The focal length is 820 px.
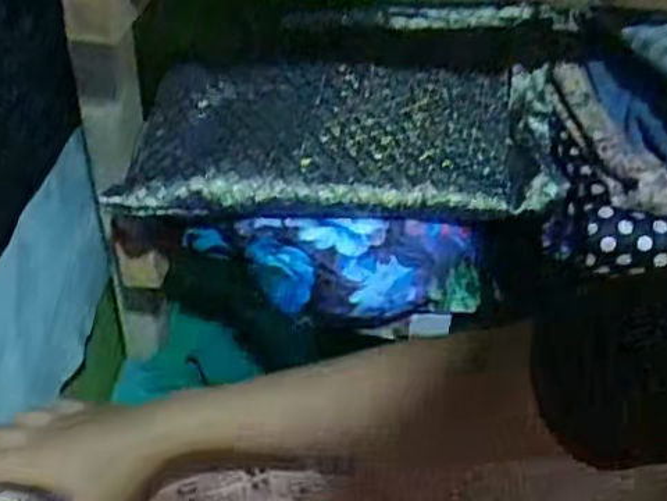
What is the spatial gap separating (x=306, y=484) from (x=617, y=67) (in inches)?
14.11

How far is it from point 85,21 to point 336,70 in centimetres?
20.2

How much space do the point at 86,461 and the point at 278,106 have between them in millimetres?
323

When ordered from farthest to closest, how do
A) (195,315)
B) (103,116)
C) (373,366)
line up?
(195,315), (103,116), (373,366)

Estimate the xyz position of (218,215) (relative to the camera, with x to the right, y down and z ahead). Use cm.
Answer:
(-9.0, -2.8, 63.8)

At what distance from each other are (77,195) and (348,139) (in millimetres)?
315

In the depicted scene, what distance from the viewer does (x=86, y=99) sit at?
0.71 meters

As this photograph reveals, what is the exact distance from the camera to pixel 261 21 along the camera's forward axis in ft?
2.16

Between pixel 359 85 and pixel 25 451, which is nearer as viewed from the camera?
pixel 25 451

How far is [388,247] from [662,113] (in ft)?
0.68

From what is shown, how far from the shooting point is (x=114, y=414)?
19.32 inches

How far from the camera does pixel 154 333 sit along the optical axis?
890 millimetres

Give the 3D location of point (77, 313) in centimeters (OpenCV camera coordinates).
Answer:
(-27.8, 6.9, 87.6)

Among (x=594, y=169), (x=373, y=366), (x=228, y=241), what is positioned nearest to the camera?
(x=373, y=366)

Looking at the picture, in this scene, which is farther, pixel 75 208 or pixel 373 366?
pixel 75 208

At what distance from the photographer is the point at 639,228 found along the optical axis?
1.870ft

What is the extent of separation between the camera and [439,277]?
0.62 m

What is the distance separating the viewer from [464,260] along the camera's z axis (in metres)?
0.62

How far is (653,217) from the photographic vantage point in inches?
22.31

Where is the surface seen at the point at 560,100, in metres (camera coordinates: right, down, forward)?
(0.176, -0.116, 0.642)

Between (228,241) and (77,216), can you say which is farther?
(77,216)

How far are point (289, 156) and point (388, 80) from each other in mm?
112

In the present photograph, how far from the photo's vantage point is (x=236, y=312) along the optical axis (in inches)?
36.16
